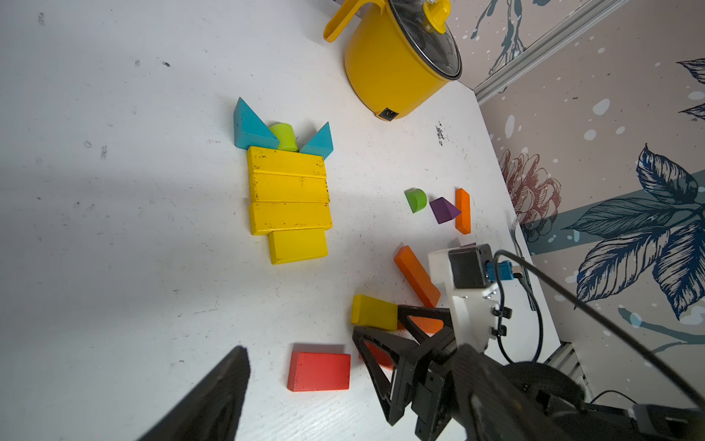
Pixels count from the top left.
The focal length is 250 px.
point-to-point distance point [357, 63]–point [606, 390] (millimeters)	876
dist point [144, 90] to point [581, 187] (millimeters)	869
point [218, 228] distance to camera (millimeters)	235
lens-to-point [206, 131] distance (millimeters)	257
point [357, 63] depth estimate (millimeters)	393
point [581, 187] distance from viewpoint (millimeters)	622
